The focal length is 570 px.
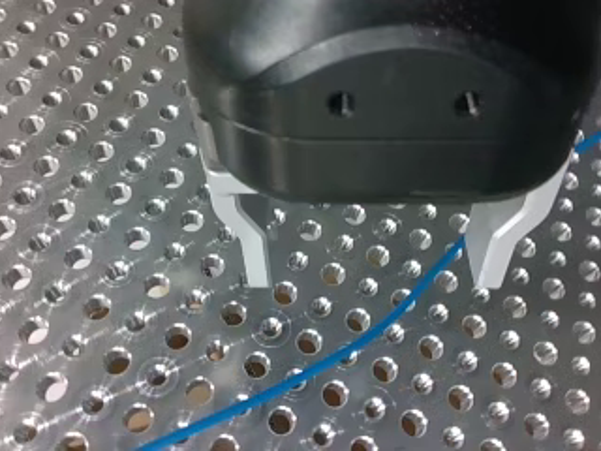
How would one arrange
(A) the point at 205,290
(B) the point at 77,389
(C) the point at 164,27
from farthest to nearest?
(C) the point at 164,27
(A) the point at 205,290
(B) the point at 77,389

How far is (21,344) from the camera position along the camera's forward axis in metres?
0.186

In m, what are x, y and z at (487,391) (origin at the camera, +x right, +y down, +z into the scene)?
(0.067, 0.059, 0.199)

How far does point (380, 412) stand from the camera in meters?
0.191

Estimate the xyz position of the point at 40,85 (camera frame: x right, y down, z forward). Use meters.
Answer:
(-0.103, -0.055, 0.236)

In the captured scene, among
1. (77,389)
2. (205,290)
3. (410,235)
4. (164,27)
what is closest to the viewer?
(77,389)

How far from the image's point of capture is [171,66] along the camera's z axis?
24.9 centimetres

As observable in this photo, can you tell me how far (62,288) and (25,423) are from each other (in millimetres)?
44

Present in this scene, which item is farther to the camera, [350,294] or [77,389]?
[350,294]

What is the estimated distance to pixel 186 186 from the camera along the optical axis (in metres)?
0.222

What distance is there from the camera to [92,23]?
0.254m

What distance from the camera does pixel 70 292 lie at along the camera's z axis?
0.197 metres

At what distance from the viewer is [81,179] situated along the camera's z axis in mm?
218

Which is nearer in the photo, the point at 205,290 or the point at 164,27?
the point at 205,290

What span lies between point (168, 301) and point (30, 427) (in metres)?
0.055

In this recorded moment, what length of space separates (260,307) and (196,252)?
0.031m

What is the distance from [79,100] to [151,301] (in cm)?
9.1

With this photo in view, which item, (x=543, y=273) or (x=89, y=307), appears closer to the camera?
(x=89, y=307)

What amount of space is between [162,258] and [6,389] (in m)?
0.062

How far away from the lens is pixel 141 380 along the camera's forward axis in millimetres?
186

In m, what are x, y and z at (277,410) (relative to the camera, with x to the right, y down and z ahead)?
(-0.008, 0.061, 0.188)

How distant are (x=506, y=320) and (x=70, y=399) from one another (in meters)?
0.154

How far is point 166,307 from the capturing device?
0.198 m
